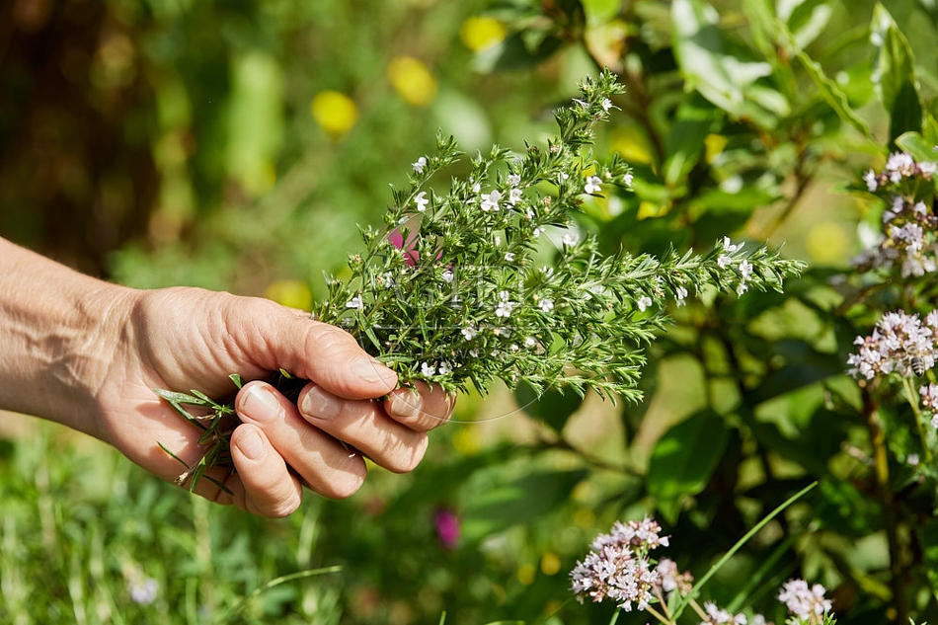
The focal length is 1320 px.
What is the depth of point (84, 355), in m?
0.559
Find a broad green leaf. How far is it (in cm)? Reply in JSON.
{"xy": [519, 501], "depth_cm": 65.5}
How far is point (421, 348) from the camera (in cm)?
47.9
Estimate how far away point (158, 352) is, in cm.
52.3
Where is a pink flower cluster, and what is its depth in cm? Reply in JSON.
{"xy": [626, 567], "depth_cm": 46.4}
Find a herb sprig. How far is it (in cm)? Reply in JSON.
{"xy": [515, 273], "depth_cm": 46.4}
